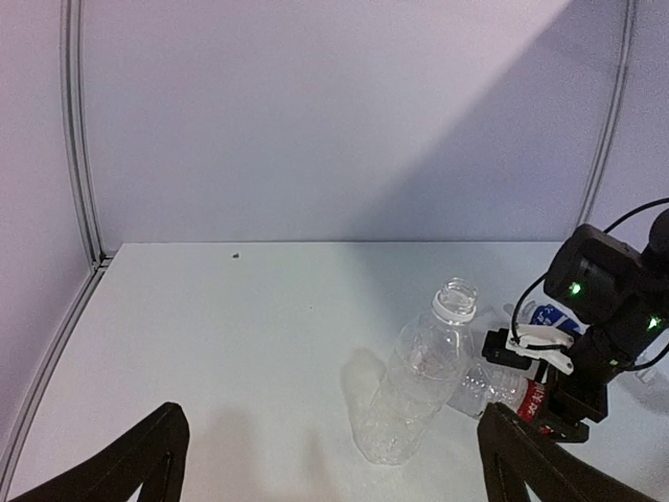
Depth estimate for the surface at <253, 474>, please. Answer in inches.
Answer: 11.3 inches
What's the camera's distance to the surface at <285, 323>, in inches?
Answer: 19.3 inches
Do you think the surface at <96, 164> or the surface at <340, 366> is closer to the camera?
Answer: The surface at <340, 366>
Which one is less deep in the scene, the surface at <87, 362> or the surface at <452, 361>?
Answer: The surface at <452, 361>
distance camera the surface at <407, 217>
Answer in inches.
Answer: 28.5 inches
